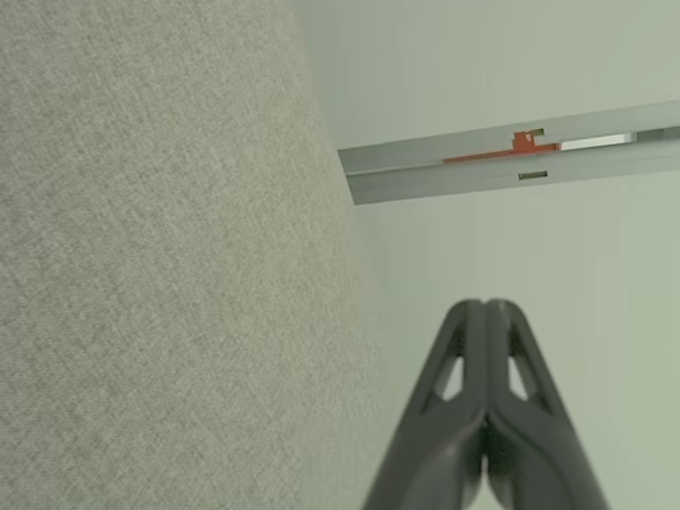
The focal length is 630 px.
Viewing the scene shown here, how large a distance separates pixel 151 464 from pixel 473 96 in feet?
1.916

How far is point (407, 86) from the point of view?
28.26 inches

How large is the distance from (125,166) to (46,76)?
37mm

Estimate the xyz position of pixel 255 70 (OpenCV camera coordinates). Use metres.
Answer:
(-0.041, -0.092, 0.330)

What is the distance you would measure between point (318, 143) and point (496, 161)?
0.389 meters

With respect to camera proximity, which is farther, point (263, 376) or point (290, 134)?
point (290, 134)

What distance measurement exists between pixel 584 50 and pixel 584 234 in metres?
0.225

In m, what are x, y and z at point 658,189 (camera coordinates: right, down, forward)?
(0.381, -0.081, 0.695)

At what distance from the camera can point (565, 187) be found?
2.379 ft

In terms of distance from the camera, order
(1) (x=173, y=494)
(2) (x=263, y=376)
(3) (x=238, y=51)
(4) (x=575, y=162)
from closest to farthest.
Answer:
(1) (x=173, y=494)
(2) (x=263, y=376)
(3) (x=238, y=51)
(4) (x=575, y=162)

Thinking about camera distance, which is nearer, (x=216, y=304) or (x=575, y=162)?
(x=216, y=304)

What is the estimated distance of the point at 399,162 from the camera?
769mm

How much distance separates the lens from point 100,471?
204 mm

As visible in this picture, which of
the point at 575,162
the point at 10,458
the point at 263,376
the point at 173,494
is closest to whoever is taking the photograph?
the point at 10,458

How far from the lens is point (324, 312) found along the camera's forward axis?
0.368m

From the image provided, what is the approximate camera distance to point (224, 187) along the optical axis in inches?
11.25

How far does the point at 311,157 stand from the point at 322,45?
14.90 inches

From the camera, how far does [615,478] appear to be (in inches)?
36.61

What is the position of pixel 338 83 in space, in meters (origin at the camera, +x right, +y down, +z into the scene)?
(0.001, -0.198, 0.739)

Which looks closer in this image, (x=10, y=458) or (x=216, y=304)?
(x=10, y=458)

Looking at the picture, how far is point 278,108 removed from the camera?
0.349 m

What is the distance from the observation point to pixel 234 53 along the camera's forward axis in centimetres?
31.2

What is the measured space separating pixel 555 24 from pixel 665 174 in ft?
0.718
